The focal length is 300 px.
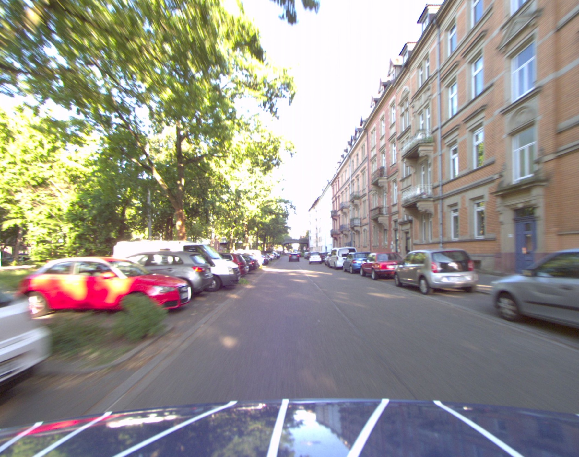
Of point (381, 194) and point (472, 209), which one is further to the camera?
point (381, 194)

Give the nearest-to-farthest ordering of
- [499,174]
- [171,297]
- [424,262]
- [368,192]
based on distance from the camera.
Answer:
[171,297] < [424,262] < [499,174] < [368,192]

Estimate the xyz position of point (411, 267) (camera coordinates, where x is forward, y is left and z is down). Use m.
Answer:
(10.36, -4.29, 1.40)

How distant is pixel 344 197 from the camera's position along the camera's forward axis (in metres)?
51.4

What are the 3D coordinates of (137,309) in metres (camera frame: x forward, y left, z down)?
(4.93, 2.61, 1.40)

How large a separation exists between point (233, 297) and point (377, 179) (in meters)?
22.8

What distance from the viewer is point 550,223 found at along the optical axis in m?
11.0

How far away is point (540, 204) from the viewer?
440 inches

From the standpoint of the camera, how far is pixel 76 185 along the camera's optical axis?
946 inches

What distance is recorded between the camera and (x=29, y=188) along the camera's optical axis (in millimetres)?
21693

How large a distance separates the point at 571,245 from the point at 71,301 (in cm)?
1508

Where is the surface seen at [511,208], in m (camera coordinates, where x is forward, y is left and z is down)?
(12.82, -9.46, -0.79)

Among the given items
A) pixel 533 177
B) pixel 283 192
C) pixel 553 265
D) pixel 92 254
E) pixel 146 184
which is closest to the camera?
pixel 553 265

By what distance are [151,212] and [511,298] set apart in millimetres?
20891

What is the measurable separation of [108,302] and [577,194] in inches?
568

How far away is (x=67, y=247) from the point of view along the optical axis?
23.6 meters

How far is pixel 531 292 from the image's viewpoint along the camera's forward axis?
5288 mm

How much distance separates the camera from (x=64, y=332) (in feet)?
15.0

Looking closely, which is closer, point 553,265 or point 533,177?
point 553,265

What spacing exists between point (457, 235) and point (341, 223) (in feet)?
119

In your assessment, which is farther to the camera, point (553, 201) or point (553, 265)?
point (553, 201)

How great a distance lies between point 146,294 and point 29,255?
22.6 meters

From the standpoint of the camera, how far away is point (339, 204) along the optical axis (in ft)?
185
